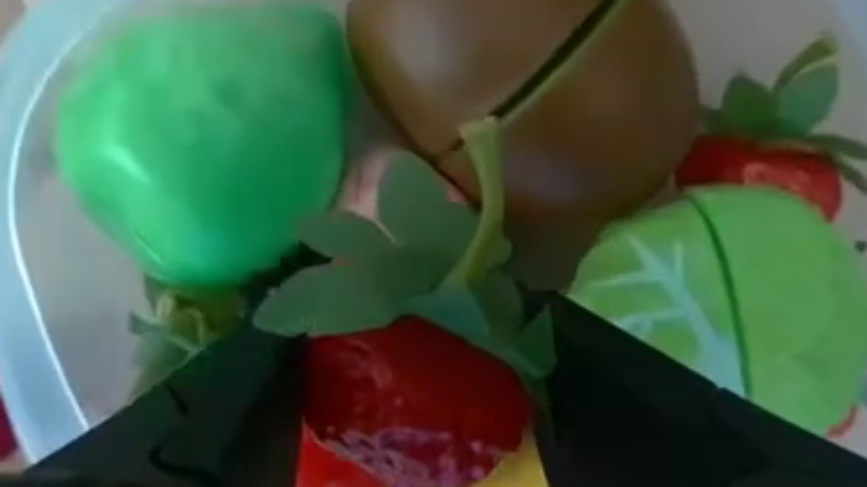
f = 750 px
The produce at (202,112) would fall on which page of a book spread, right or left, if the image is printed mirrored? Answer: right
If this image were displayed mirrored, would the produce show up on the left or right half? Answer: right
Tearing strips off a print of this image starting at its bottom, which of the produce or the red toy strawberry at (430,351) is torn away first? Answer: the red toy strawberry
